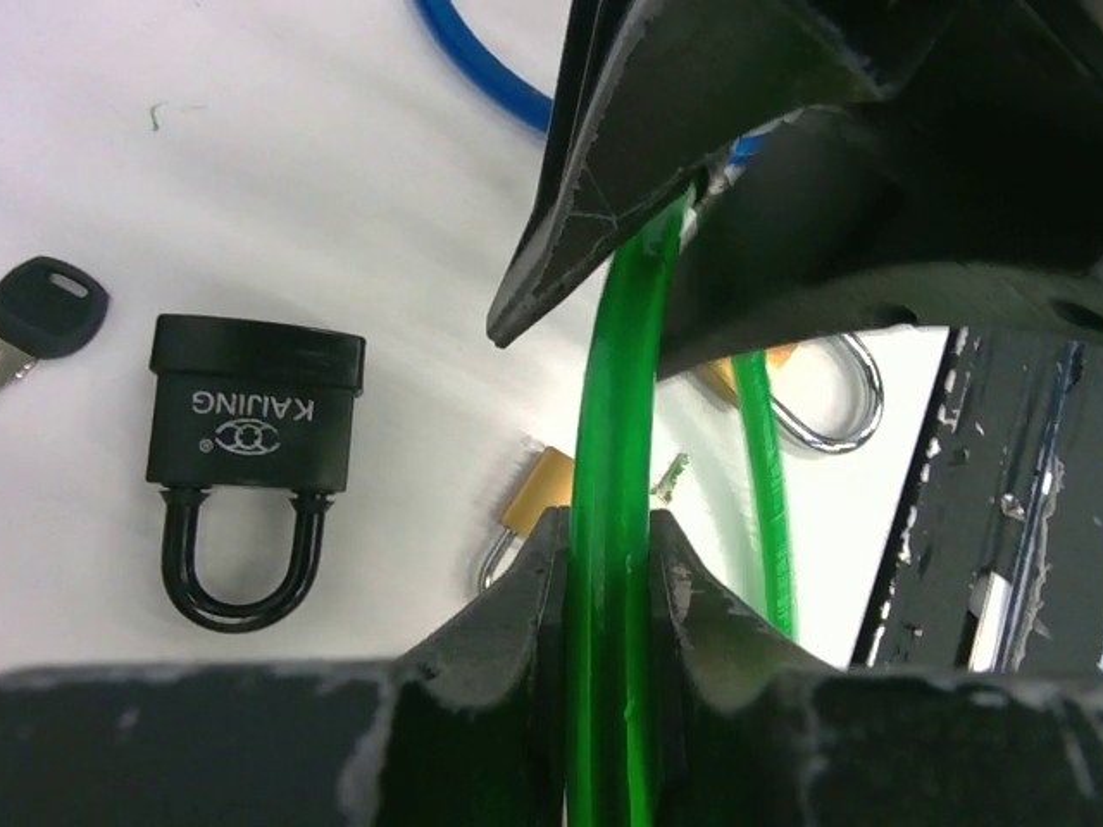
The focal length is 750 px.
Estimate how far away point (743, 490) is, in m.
0.287
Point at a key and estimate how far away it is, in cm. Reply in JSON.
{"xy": [45, 302], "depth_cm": 21.3}
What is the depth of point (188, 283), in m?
0.233
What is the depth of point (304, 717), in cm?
3.3
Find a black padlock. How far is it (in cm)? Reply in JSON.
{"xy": [259, 379], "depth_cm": 20.9}
